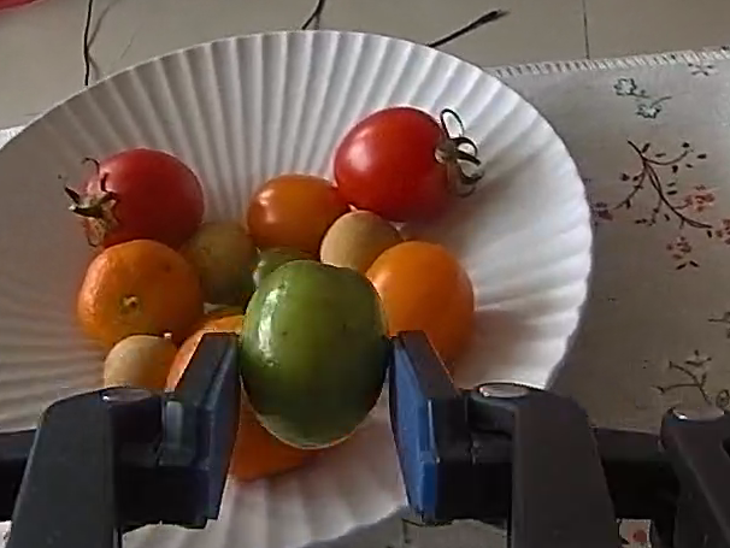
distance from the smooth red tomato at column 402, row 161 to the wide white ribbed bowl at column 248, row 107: 9 cm
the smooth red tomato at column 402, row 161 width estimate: 4 cm
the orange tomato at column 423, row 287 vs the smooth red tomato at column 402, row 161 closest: the orange tomato
